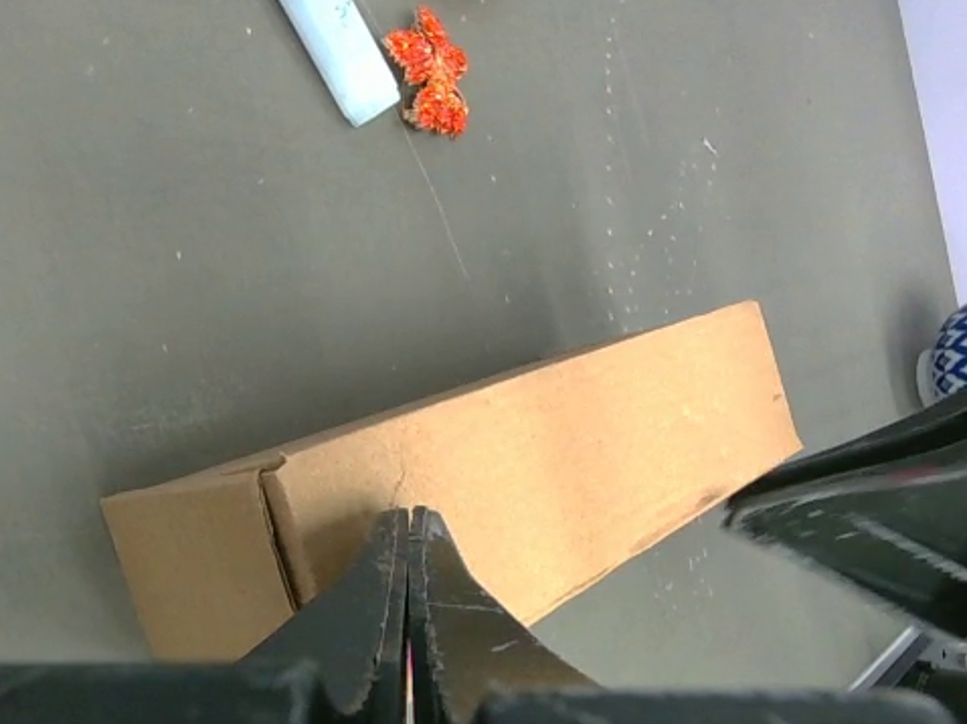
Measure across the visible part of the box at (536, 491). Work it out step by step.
Real size ≈ 19.9 cm
Edge pixels: (140, 615), (789, 413)
Size in the image = √((789 − 140)² + (615 − 413)²) = 680 px
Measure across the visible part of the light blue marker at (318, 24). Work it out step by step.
Real size ≈ 2.0 cm
Edge pixels: (300, 35), (353, 6)
Size in the image = √((353 − 300)² + (35 − 6)²) = 60 px
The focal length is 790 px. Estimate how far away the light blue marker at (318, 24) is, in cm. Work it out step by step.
Distance from the camera = focal length × real size / size in the image = 790 × 2.0 / 60 = 26.3 cm
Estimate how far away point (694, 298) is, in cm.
39.0
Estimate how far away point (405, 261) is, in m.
0.28
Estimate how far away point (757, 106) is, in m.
0.45
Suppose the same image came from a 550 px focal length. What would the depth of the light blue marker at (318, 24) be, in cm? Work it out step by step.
Distance from the camera = focal length × real size / size in the image = 550 × 2.0 / 60 = 18.3 cm
